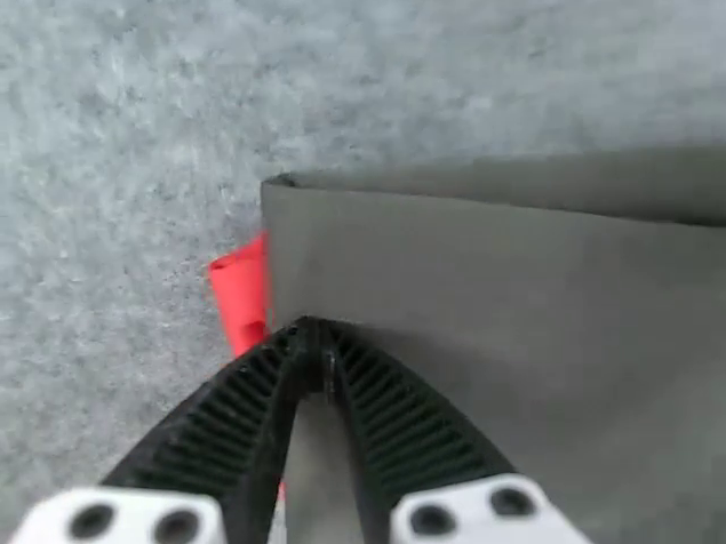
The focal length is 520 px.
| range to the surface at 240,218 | 13 cm |
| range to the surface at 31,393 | 14 cm |
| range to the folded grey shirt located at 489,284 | 13 cm |
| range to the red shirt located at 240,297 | 13 cm |
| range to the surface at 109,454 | 15 cm |
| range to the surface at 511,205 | 13 cm |
